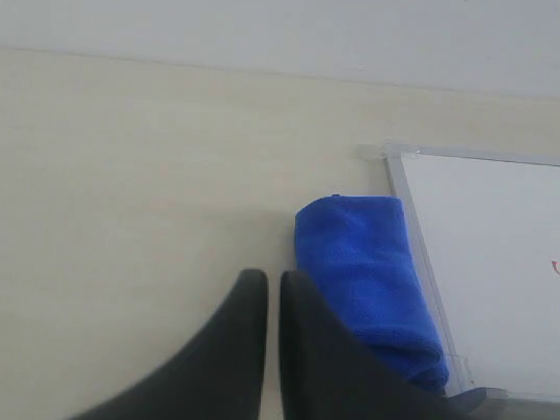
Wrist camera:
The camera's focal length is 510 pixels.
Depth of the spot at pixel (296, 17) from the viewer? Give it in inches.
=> About 24.3 inches
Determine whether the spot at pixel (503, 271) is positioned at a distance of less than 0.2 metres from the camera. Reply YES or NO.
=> NO
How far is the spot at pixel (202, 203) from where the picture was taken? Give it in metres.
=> About 0.437 metres
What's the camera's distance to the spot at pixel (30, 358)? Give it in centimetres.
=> About 30.6 centimetres
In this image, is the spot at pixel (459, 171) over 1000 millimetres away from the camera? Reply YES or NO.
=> NO
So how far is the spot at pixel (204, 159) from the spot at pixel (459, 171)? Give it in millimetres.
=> About 257 millimetres
